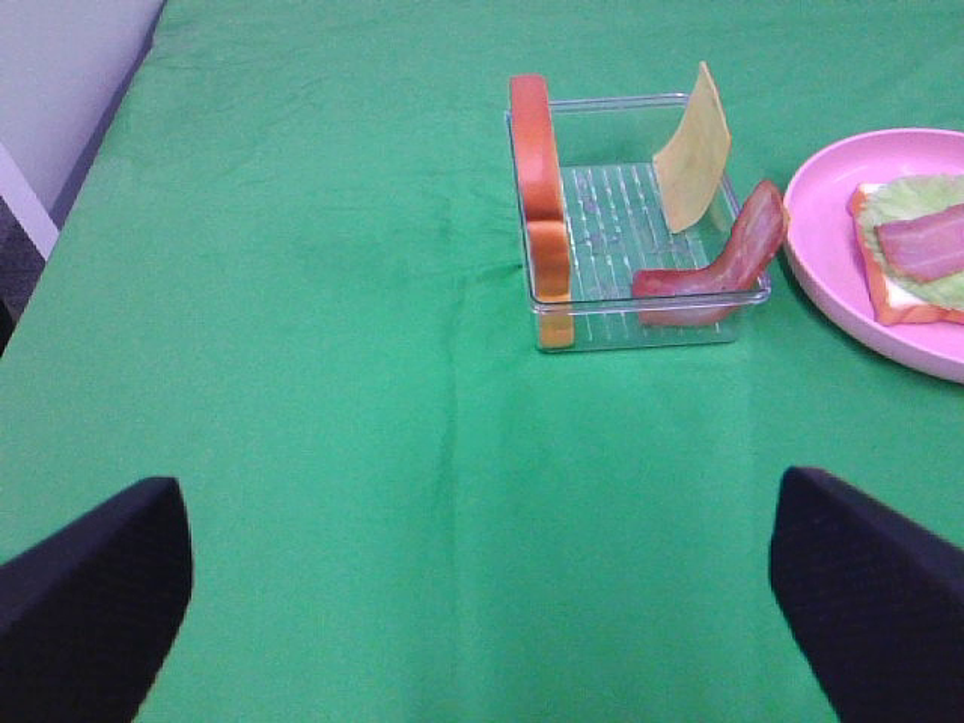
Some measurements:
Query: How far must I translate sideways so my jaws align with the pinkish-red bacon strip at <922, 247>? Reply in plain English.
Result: 26.8 cm to the right, approximately.
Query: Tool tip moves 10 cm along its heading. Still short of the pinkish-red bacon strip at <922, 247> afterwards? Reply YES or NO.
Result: YES
